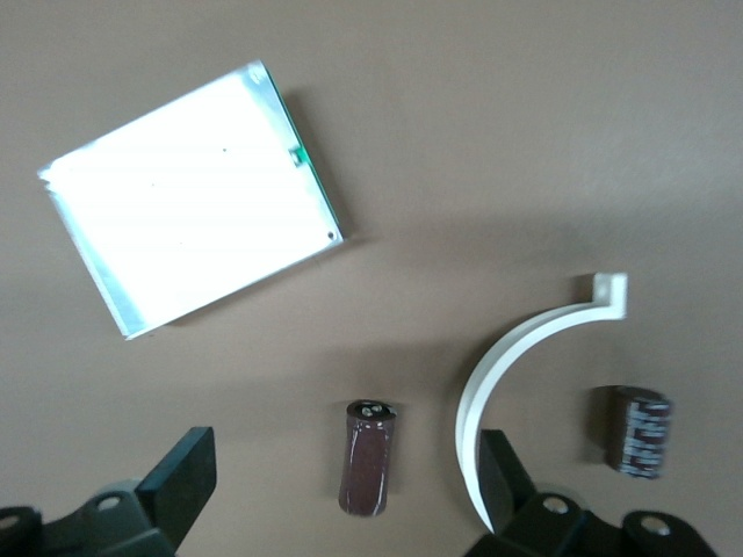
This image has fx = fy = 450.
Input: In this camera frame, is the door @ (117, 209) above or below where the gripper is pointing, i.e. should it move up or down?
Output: I'd need a view that shows the door, and this one doesn't.
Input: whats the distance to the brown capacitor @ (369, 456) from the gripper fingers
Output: around 10.6 centimeters
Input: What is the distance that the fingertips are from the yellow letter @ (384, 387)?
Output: I can't answer that: there isn't a yellow letter in the photo.
